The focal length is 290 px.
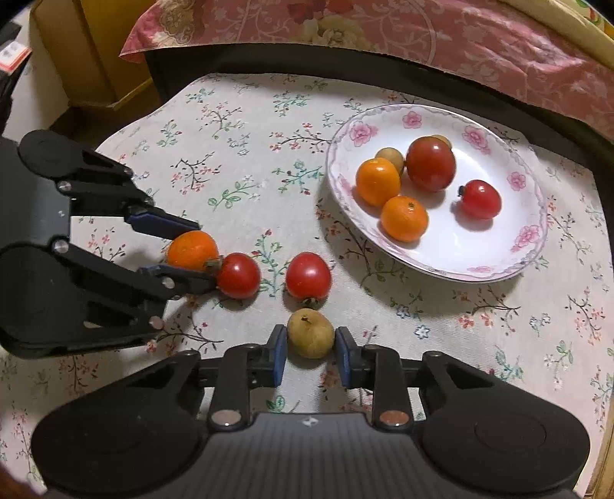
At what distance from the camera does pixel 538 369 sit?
14.4 centimetres

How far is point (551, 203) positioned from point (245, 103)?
35.4cm

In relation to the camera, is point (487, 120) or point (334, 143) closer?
point (334, 143)

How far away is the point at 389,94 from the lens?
280 millimetres

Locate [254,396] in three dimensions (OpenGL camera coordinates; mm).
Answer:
(-33, -78, -156)

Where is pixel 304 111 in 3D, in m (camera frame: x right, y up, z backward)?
(-0.006, 0.167, -0.277)

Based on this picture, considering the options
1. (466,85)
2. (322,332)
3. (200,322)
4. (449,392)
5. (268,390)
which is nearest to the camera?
(449,392)

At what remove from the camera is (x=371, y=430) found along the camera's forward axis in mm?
52

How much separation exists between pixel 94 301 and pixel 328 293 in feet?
0.444

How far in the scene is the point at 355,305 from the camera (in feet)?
0.586

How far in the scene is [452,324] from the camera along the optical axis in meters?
0.166

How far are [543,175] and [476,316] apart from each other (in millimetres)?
190

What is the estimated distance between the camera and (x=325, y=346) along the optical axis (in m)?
0.136

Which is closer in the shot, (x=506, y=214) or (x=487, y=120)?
(x=506, y=214)

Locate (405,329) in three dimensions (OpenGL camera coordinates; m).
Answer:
(0.060, -0.040, -0.170)

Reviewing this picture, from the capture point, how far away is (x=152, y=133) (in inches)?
11.01

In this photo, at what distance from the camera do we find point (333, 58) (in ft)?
0.901

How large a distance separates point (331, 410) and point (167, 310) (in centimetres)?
12.8

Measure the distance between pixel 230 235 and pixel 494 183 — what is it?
22.8 cm

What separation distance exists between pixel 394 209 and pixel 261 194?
108 millimetres

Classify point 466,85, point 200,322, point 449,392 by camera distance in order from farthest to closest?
1. point 466,85
2. point 200,322
3. point 449,392

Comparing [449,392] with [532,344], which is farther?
[532,344]

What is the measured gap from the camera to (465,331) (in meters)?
0.163
